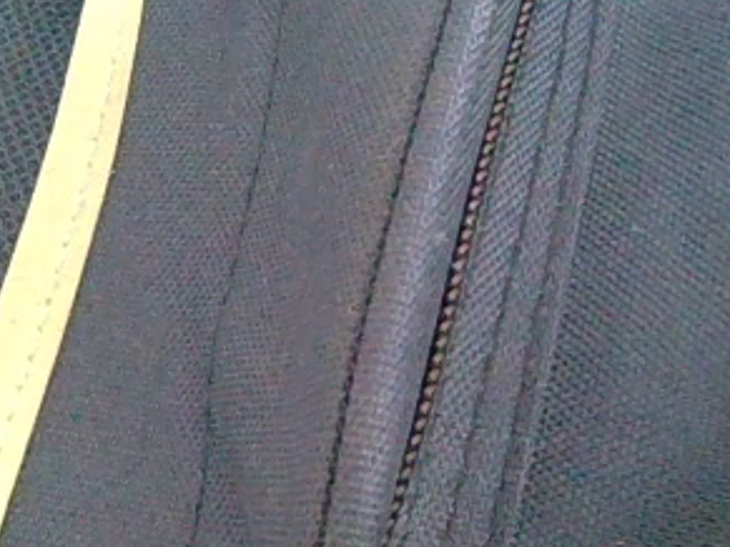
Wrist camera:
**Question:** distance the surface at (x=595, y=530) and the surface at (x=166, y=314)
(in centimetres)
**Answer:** 5.3 centimetres

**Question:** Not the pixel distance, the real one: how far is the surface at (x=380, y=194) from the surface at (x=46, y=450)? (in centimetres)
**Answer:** 5.2 centimetres

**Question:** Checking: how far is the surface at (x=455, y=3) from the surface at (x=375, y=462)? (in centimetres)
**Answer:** 4.5 centimetres

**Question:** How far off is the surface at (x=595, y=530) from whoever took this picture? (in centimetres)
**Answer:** 10.2 centimetres

